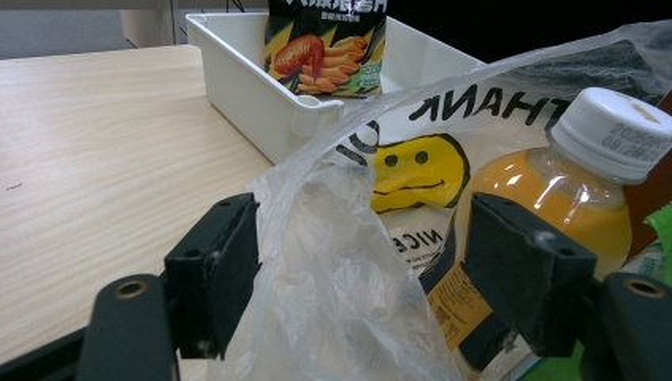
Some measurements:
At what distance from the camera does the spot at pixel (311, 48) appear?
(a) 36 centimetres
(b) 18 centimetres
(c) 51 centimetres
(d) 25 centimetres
a
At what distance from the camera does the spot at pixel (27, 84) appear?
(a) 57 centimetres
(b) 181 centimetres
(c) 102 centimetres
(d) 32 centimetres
d
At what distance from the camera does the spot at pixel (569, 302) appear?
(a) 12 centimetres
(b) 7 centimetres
b
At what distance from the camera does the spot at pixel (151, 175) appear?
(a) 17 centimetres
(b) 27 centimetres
b
